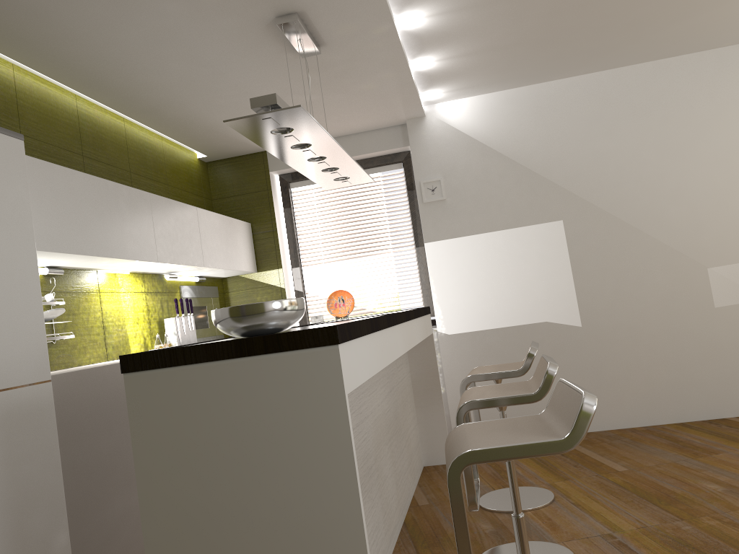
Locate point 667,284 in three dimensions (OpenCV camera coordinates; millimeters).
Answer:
(2257, 57, 4852)

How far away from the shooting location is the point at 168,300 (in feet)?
15.1

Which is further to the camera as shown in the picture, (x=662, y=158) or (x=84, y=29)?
(x=662, y=158)

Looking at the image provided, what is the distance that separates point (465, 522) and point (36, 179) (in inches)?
93.5

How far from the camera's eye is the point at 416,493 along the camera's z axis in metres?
3.96

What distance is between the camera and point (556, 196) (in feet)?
16.5

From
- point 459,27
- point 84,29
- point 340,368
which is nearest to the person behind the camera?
point 340,368

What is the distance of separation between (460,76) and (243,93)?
1584 millimetres

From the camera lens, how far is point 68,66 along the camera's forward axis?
3.38 meters

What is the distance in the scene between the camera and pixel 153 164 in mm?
4691

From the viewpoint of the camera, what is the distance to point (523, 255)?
16.6ft

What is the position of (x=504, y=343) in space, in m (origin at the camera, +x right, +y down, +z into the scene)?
(1.07, 0.52, 5.05)

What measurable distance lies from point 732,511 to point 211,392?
2547 mm

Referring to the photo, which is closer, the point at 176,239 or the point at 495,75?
the point at 176,239

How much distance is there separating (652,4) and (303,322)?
354 cm

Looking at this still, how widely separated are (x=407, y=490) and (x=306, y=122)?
2.23 m

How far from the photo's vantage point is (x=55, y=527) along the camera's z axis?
249 centimetres

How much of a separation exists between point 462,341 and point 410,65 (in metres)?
2.15

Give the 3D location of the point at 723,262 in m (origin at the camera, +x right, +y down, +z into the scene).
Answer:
(2.65, -0.11, 4.78)

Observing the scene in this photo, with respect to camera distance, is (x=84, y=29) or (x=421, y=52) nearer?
(x=84, y=29)

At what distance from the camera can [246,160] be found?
5.60 meters

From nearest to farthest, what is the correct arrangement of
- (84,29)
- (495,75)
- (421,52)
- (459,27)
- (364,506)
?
1. (364,506)
2. (84,29)
3. (459,27)
4. (421,52)
5. (495,75)

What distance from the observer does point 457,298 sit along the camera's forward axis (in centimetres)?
513
